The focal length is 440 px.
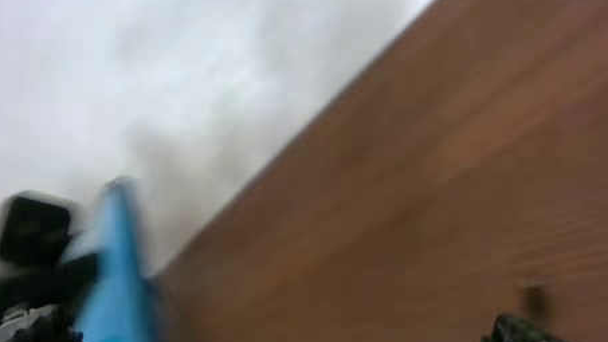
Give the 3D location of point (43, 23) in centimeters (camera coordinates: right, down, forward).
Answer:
(-18.9, -10.7, 30.5)

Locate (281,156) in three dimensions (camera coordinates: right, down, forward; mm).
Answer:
(-30, -19, 561)

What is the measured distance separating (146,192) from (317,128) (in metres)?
0.233

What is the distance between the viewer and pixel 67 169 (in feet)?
1.526

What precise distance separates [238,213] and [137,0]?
409mm

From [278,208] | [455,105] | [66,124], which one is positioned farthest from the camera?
[278,208]

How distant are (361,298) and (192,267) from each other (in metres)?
0.444

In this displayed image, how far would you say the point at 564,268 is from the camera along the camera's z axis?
0.299 metres

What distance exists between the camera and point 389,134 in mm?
434

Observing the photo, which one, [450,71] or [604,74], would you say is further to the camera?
[450,71]

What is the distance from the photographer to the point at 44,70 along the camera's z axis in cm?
34.1

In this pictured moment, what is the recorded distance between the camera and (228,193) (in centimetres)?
61.3

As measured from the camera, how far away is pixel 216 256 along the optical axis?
28.31 inches

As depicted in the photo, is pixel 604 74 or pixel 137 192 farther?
pixel 137 192

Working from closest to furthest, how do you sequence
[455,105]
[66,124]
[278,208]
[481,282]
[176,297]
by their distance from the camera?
[481,282], [455,105], [66,124], [278,208], [176,297]

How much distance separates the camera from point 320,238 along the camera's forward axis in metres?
0.508

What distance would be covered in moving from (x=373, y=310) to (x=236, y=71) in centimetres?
26.5

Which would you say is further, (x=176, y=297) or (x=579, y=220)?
(x=176, y=297)

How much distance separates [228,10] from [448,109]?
20.2 centimetres

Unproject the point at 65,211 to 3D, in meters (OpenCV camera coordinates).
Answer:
(-0.152, 0.026, 0.270)

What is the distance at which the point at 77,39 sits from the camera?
323 mm

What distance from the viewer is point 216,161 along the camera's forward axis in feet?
1.735

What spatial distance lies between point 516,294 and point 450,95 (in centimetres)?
16.8
